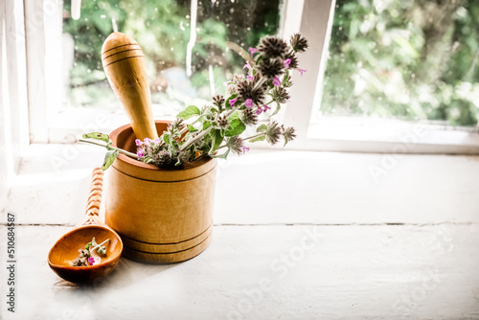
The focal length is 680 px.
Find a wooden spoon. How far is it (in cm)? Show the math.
Pixel: (83, 238)
Endpoints: (74, 282), (102, 171)
Apparent size = sqrt((102 - 74)^2 + (282 - 171)^2) = 114 px
Physical size ≈ 9.8 cm
Distance = focal length * physical size / apparent size = 680 * 9.8 / 114 = 58.5 cm
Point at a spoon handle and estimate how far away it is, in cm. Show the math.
Pixel: (94, 197)
Endpoints: (90, 223), (99, 168)
Apparent size = sqrt((99 - 90)^2 + (223 - 168)^2) = 56 px
Physical size ≈ 5.3 cm
Distance = focal length * physical size / apparent size = 680 * 5.3 / 56 = 64.4 cm
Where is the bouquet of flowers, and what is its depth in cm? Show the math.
Pixel: (226, 112)
Endpoints: (102, 168), (307, 47)
Apparent size = sqrt((307 - 102)^2 + (168 - 47)^2) = 238 px
Physical size ≈ 19.5 cm
Distance = focal length * physical size / apparent size = 680 * 19.5 / 238 = 55.7 cm
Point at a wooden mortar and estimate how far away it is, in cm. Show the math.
Pixel: (159, 204)
Endpoints: (111, 132), (193, 256)
Apparent size = sqrt((193 - 111)^2 + (256 - 132)^2) = 149 px
Physical size ≈ 12.7 cm
Distance = focal length * physical size / apparent size = 680 * 12.7 / 149 = 58.0 cm
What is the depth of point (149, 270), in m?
0.60
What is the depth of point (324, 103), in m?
0.85
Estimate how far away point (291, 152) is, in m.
0.84
